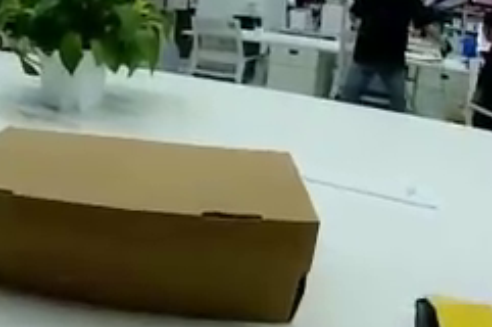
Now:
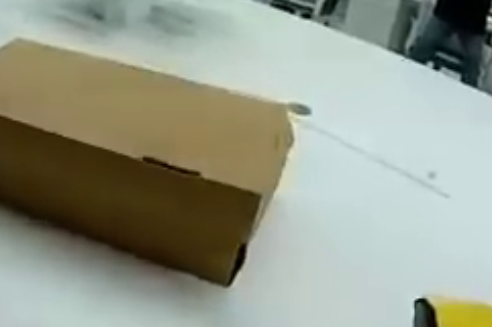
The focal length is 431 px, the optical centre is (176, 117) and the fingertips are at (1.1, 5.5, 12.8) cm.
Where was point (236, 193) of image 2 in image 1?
[294, 228]
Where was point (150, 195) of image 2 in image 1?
[193, 250]
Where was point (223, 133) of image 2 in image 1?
[247, 182]
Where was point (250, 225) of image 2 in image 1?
[308, 256]
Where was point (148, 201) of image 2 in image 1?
[191, 257]
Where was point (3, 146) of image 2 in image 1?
[27, 229]
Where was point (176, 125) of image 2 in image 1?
[207, 182]
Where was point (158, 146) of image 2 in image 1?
[203, 201]
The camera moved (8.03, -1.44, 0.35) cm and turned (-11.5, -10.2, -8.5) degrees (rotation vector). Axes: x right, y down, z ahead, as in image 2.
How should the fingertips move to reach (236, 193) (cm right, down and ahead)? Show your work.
In image 1: (294, 228)
Lens distortion: small
Corrected for the turn = (294, 228) rotated by (11.5, 10.2, 8.5) degrees = (363, 166)
Disparity in x = 363 − 236 = 127 px
Pixels from centre = 363 − 176 = 187 px
Depth = (focal length × move right − pixels from centre × move ahead) ÷ disparity = (431 × 8.03 − 187 × 0.35) ÷ 127 = (3460.93 − 65.45) ÷ 127 = 3395.48 ÷ 127 = 26.7 cm
Right of the camera = (x − centre x) × depth ÷ focal length = (236 − 176) × 26.7 ÷ 431 = 3.7 cm
Down from the camera = (y − centre y) × depth ÷ focal length = (193 − 117) × 26.7 ÷ 431 = 4.7 cm
Offset = (right, down, depth) − fingertips = (3.7, 4.7, 26.7) − (1.1, 5.5, 12.8) = (2.6, -0.8, 13.9) cm
Between the fingers? no
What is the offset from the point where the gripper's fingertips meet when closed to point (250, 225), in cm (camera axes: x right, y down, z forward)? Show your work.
In image 1: (308, 256)
Lens distortion: large, but it mostly cancels out here
Corrected for the turn = (308, 256) rotated by (11.5, 10.2, 8.5) degrees = (372, 195)
Disparity in x = 372 − 250 = 122 px
Pixels from centre = 372 − 176 = 196 px
Depth = (focal length × move right − pixels from centre × move ahead) ÷ disparity = (431 × 8.03 − 196 × 0.35) ÷ 122 = (3460.93 − 68.6) ÷ 122 = 3392.33 ÷ 122 = 27.8 cm
Right of the camera ≈ 4.9 cm
Down from the camera ≈ 7.2 cm
Offset = (right, down, depth) − fingertips = (4.9, 7.2, 27.8) − (1.1, 5.5, 12.8) = (3.8, 1.7, 15.0) cm
Between the fingers? no
